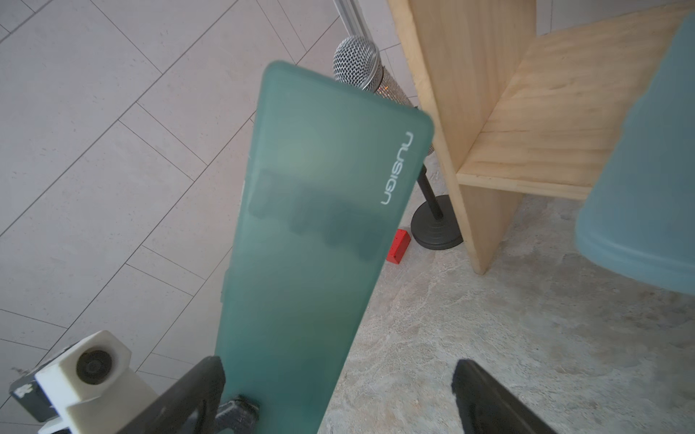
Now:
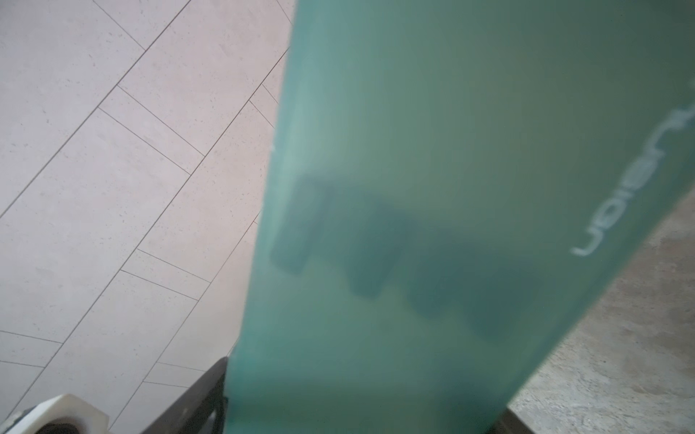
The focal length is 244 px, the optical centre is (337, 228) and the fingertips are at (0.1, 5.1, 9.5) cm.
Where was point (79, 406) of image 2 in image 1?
[112, 339]
